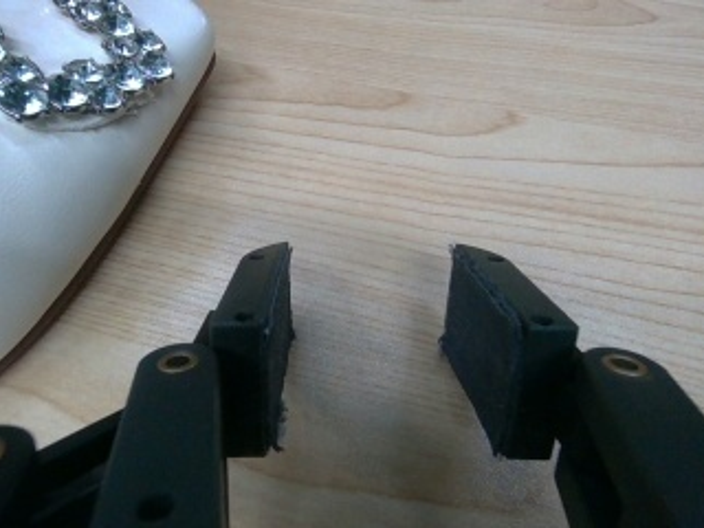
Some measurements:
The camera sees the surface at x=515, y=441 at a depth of 2.9 inches.
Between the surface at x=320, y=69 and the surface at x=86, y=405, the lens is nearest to the surface at x=86, y=405.
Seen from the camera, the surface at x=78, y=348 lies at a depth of 4.2 inches.
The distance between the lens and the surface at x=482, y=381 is 3.2 inches.
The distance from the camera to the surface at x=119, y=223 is 4.6 inches.
